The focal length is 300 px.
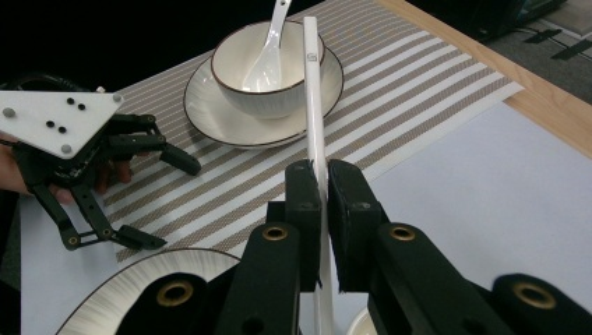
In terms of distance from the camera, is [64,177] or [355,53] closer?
[64,177]

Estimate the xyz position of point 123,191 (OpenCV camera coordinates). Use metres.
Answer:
(-0.180, 0.026, 0.317)

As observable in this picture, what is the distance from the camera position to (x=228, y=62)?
32.7 centimetres

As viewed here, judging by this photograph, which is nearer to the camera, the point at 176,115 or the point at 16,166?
the point at 16,166

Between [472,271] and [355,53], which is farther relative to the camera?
[355,53]

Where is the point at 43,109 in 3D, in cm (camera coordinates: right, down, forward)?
(-16.2, -3.7, 19.5)

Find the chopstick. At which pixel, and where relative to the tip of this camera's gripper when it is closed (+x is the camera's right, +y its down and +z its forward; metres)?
(312, 105), offset (-0.002, -0.031, 0.007)

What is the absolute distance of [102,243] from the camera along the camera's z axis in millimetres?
288

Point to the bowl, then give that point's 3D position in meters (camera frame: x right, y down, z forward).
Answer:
[239,73], at (-0.062, -0.106, 0.342)

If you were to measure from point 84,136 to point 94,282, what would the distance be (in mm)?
143

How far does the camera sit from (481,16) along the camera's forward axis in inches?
51.64

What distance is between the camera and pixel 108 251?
282 mm

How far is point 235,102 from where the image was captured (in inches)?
11.56

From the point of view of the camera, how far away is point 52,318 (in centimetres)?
25.4

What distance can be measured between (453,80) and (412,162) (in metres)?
0.13

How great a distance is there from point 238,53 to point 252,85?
3.9 centimetres

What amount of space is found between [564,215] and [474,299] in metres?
0.28

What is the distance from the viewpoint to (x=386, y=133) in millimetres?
318

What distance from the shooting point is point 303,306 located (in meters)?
0.23

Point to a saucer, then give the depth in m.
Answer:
[210, 108], 0.353 m

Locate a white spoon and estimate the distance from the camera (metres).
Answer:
[270,48], 0.331 metres
